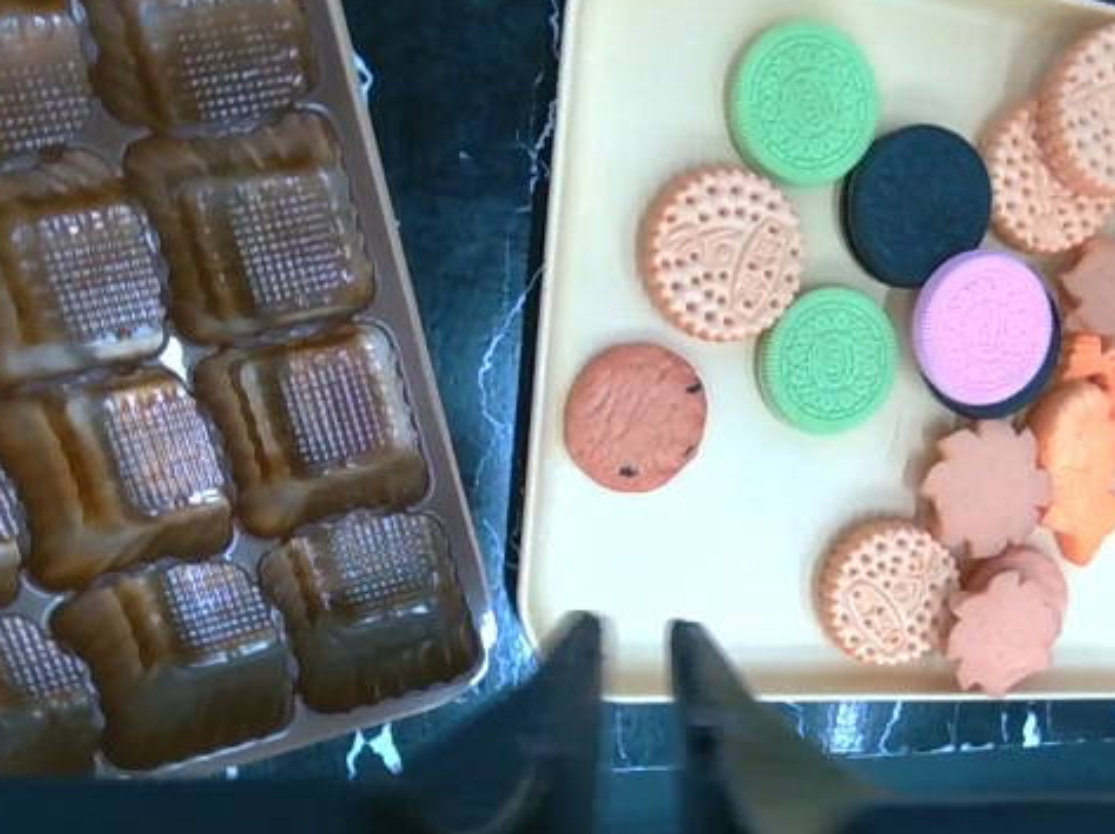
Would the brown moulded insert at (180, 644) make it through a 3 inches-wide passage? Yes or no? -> Yes.
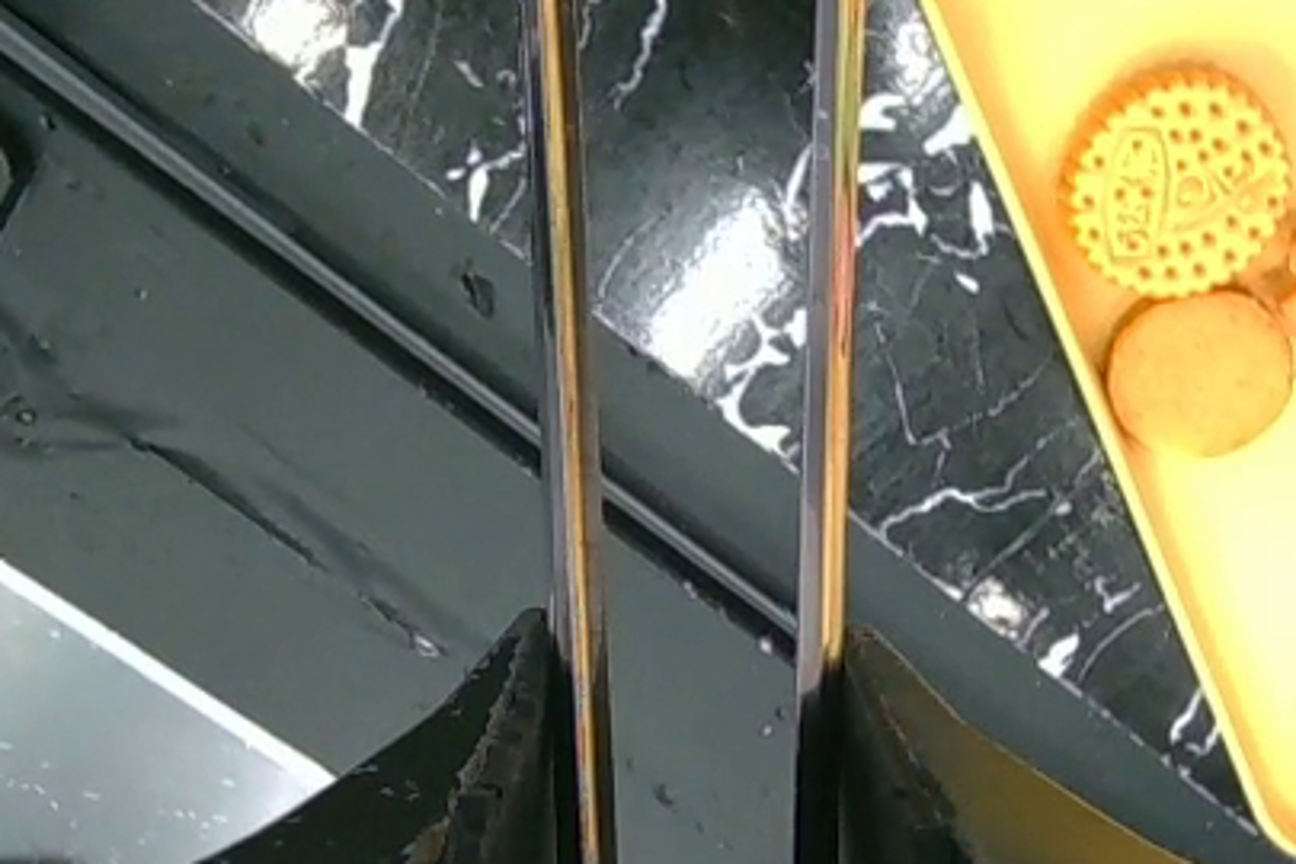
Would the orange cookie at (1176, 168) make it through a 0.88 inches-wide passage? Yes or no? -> No.
